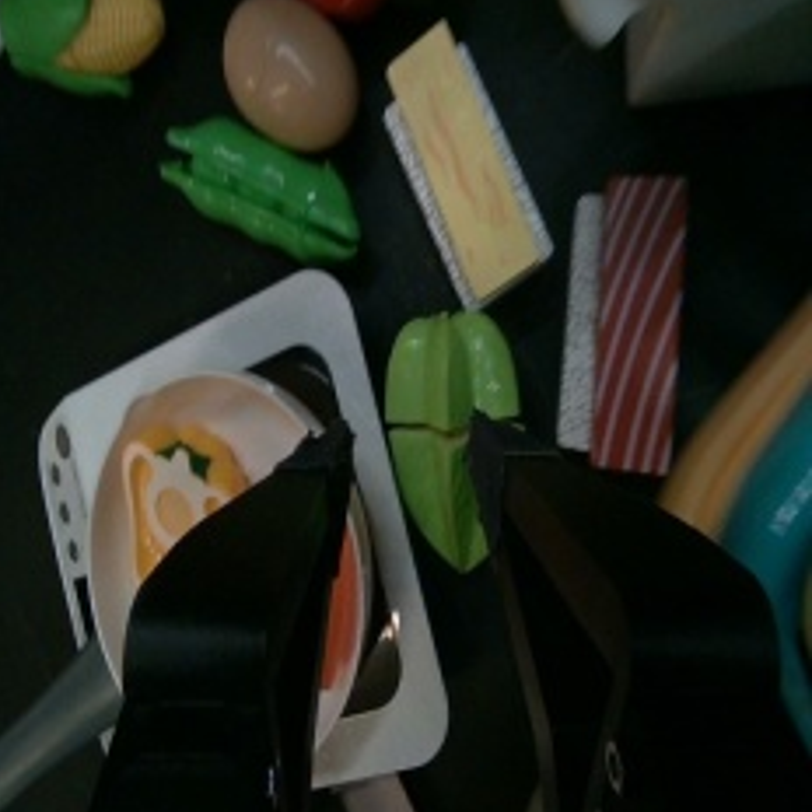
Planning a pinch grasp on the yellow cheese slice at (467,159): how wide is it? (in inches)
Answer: 1.5 in
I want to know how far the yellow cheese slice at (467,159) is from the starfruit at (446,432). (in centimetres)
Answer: 7.6 cm
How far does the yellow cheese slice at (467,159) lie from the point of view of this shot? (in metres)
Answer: 0.205 m
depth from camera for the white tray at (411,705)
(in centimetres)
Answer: 21.2 cm
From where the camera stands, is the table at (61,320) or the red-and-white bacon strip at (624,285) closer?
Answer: the red-and-white bacon strip
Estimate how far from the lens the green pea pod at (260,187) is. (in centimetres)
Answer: 23.0 cm
